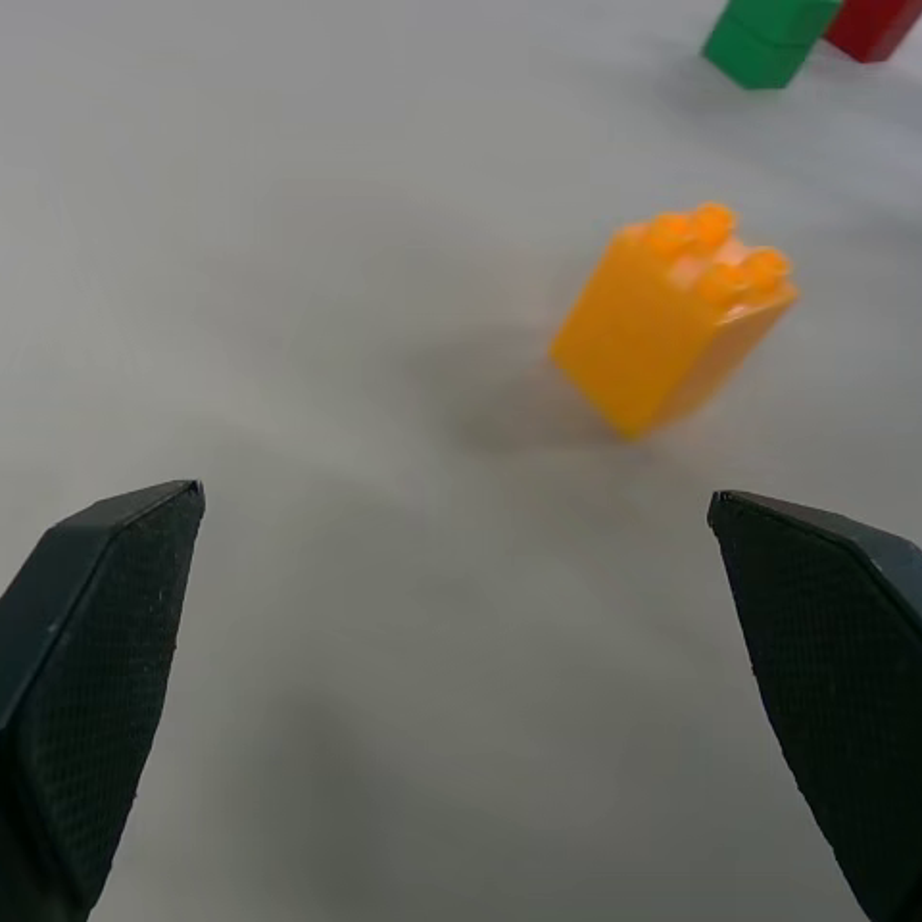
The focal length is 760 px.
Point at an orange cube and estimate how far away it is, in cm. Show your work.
Location: (680, 298)
Endpoints: (584, 393), (738, 240)
Size in the image = √((738 − 584)² + (393 − 240)²) = 217 px
Actual size ≈ 4.6 cm
Depth = focal length × actual size / size in the image = 760 × 4.6 / 217 = 16.1 cm
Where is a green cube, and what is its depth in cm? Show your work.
Location: (748, 58)
Endpoints: (707, 42), (795, 70)
Size in the image = √((795 − 707)² + (70 − 42)²) = 92 px
Actual size ≈ 3.7 cm
Depth = focal length × actual size / size in the image = 760 × 3.7 / 92 = 30.6 cm
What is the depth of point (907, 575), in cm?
7.0
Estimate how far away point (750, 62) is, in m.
0.30
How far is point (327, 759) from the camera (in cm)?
10.3
